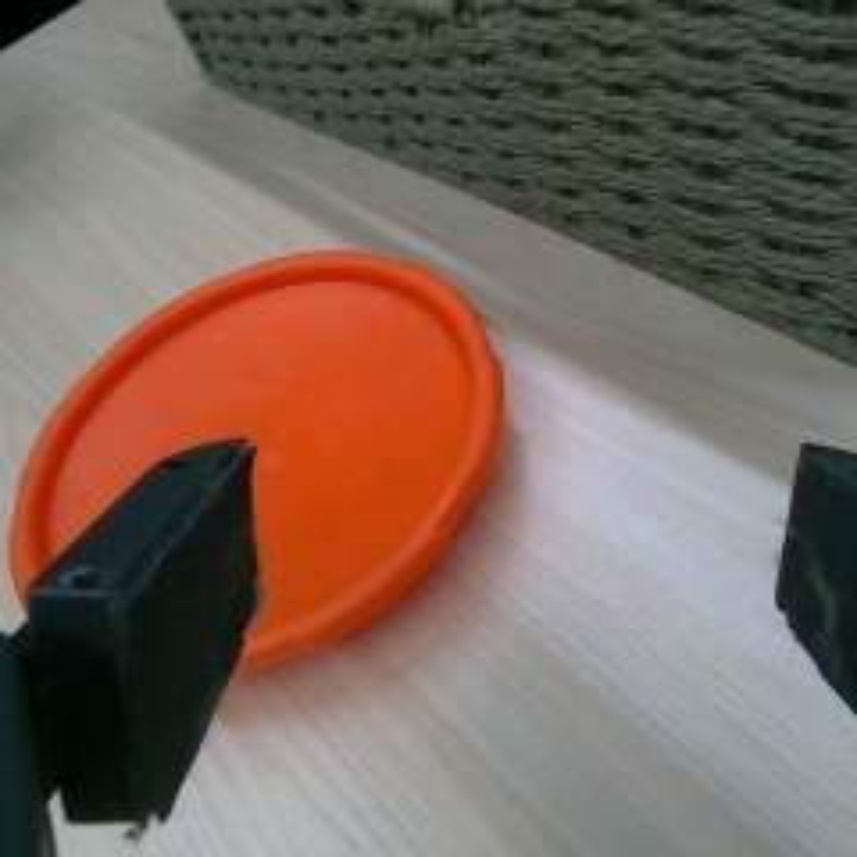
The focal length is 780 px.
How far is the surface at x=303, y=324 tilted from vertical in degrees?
80
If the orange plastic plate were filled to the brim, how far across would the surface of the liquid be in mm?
138
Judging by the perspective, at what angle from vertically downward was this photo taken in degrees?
41
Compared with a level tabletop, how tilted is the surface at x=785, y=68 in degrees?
87
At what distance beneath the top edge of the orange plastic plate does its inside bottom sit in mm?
15
